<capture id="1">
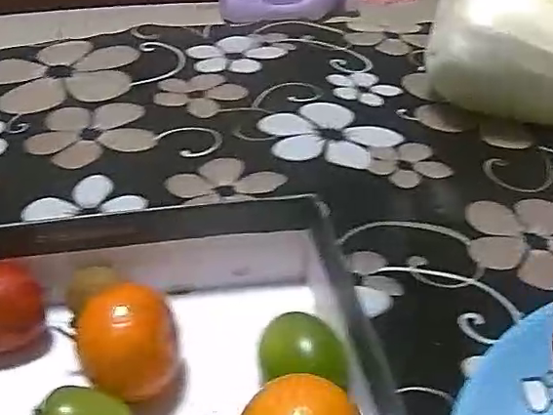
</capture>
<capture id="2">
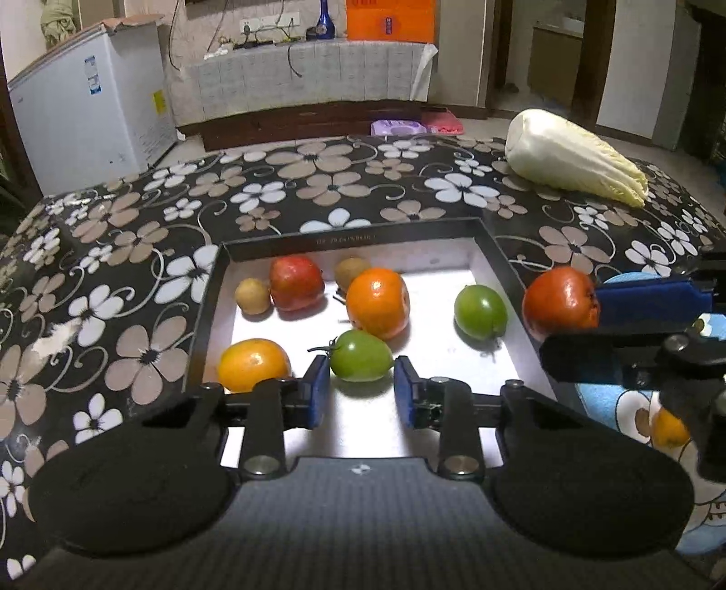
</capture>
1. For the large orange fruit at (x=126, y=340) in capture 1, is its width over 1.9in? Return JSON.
{"result": false}
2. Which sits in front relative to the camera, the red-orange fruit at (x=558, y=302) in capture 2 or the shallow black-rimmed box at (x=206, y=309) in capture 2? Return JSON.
{"result": "red-orange fruit"}
